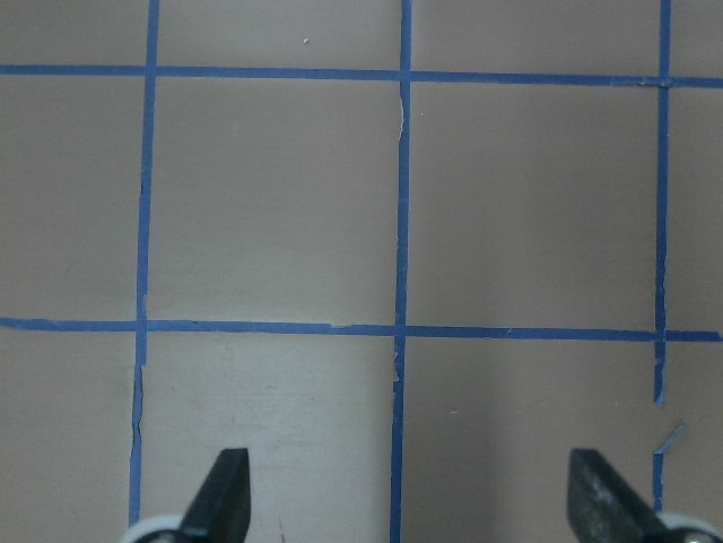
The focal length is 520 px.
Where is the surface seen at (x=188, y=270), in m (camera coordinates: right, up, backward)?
(-0.166, 0.000, -0.487)

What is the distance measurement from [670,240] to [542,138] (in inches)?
5.98

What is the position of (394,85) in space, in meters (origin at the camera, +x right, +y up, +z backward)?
(0.026, 0.173, -0.490)

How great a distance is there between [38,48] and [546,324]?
0.543 m

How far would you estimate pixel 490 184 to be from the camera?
1.600 feet

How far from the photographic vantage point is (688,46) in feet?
1.605

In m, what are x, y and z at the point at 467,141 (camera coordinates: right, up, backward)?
(0.094, 0.120, -0.489)

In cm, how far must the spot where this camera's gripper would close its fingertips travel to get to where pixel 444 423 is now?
33.8

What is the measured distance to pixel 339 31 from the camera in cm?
49.1

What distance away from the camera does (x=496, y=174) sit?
1.601 feet

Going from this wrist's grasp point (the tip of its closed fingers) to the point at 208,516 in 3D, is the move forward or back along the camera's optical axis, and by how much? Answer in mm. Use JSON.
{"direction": "back", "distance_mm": 49}

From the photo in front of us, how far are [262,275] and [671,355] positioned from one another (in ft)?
1.269

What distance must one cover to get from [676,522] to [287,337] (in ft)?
1.301

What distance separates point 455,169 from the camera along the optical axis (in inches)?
19.22

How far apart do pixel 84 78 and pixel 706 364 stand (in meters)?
0.641

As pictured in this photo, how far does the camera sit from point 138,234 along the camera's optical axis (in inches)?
19.19

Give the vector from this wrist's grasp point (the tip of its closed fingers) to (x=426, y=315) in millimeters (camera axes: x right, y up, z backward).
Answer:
(44, 17, -325)

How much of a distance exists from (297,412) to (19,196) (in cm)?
33.0

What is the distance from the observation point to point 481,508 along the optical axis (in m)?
0.481

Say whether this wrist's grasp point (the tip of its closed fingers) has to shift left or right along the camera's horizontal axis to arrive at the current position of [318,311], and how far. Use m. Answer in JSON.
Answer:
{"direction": "left", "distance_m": 0.057}

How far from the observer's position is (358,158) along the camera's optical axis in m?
0.489

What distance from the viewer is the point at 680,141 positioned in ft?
1.601
